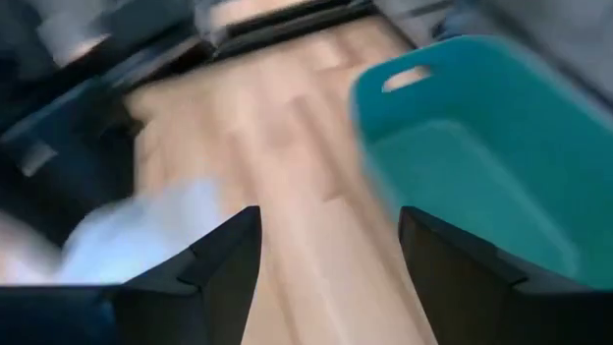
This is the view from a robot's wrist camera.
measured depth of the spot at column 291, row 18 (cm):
58.5
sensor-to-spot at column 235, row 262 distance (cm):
7.4
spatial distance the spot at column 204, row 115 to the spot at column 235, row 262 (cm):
45.9
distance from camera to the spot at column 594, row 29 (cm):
148.5
